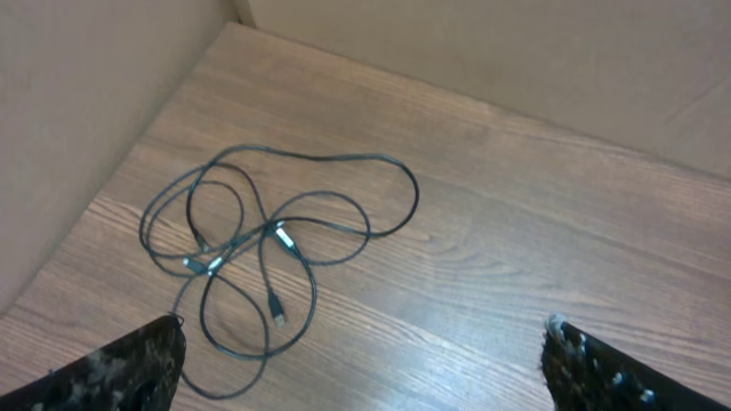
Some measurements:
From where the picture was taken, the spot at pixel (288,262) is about 50 centimetres away.
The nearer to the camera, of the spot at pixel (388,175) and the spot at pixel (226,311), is the spot at pixel (226,311).
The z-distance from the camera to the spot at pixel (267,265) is 50 centimetres.
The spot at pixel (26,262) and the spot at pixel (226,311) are 28 centimetres apart.
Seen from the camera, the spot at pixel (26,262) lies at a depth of 49 centimetres.
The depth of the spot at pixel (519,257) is 51 centimetres.
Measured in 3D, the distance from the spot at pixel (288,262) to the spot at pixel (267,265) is 3 centimetres.
